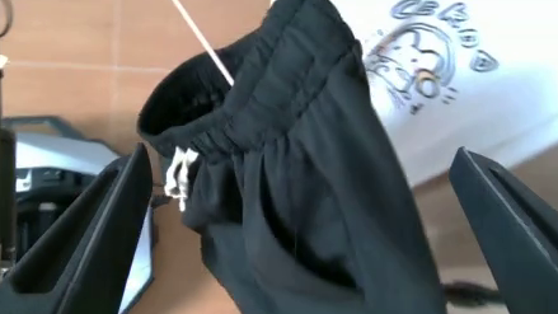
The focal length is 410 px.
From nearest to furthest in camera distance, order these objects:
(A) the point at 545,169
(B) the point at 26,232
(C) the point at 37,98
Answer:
1. (A) the point at 545,169
2. (B) the point at 26,232
3. (C) the point at 37,98

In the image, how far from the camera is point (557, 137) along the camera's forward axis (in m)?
0.56

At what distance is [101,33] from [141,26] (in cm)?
13.0

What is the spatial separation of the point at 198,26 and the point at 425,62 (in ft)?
3.16

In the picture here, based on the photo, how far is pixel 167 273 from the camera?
3.778 ft

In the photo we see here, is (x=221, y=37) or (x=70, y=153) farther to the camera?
(x=221, y=37)

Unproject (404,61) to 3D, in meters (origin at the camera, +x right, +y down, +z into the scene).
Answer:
(0.206, -0.156, 0.687)

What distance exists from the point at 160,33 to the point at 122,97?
256 millimetres

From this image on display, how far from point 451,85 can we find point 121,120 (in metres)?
0.99

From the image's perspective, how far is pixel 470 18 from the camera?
0.54 metres

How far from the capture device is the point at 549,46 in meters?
0.49

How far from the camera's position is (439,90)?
651 millimetres

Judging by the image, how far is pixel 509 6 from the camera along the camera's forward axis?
487mm

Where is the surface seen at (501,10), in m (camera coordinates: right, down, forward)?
(0.263, -0.172, 0.497)

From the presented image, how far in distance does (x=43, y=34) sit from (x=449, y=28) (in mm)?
1216

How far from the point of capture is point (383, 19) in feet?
1.92

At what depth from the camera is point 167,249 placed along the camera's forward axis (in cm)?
116.8

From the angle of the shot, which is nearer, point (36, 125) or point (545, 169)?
point (545, 169)

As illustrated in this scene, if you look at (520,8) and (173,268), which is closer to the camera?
(520,8)

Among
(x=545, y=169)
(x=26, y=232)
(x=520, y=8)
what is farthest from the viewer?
(x=26, y=232)

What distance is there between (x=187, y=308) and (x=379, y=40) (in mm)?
898

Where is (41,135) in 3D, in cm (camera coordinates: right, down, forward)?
(-58.3, -5.3, 99.5)

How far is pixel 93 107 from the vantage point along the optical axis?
1.26 meters
